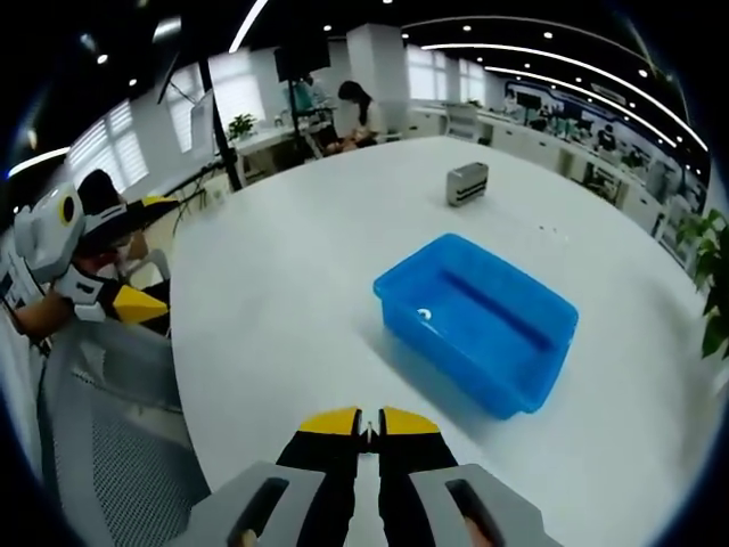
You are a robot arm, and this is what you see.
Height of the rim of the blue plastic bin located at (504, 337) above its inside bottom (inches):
2
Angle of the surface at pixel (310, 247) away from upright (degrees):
90
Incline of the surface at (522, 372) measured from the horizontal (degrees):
2
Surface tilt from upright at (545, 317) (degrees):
6
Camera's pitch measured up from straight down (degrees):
48
